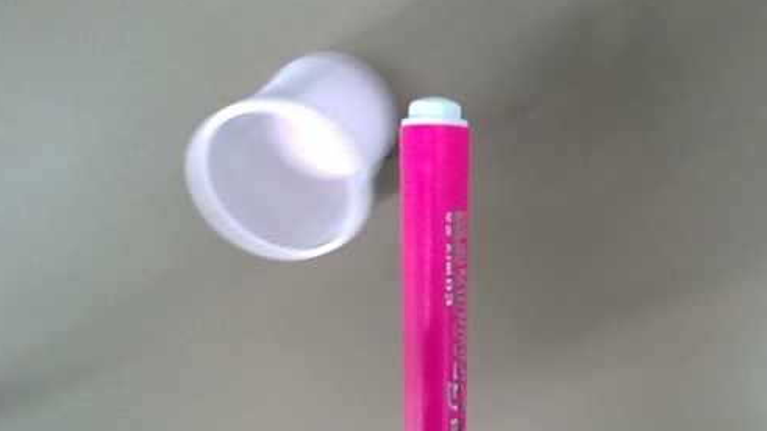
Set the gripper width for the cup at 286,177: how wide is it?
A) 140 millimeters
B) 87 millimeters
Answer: B
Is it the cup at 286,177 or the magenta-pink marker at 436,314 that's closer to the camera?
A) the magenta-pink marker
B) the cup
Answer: A
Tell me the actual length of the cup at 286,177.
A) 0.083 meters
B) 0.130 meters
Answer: B
